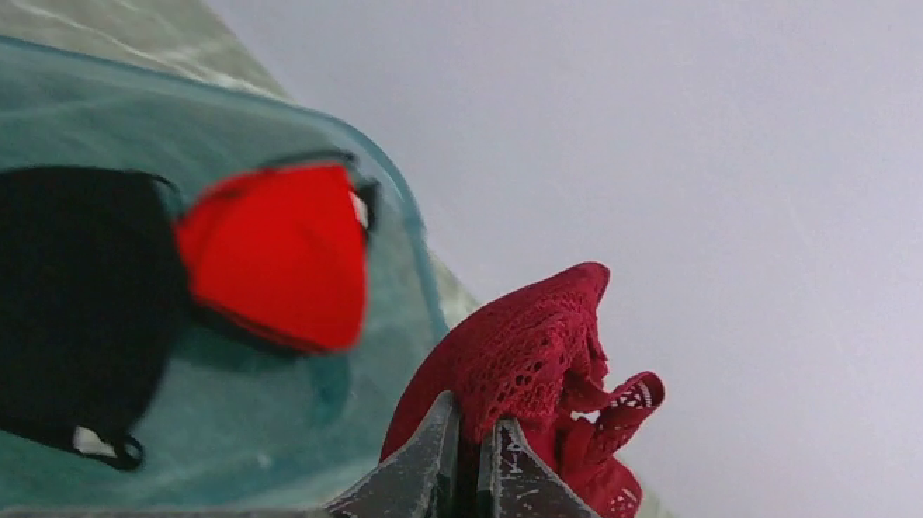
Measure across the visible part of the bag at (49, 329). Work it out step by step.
Physical size ≈ 14.4 cm
Edges: (49, 167), (49, 445)
Size in pixels = 445 − 167 = 278 px
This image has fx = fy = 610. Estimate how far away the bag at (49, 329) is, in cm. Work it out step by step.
Depth = focal length × physical size ÷ size in pixels = 610 × 14.4 ÷ 278 = 31.6 cm
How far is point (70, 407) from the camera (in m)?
0.293
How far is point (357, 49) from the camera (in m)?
0.483
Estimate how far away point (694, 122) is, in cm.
45.9
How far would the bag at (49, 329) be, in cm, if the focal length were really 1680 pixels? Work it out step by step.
Depth = focal length × physical size ÷ size in pixels = 1680 × 14.4 ÷ 278 = 87.0 cm
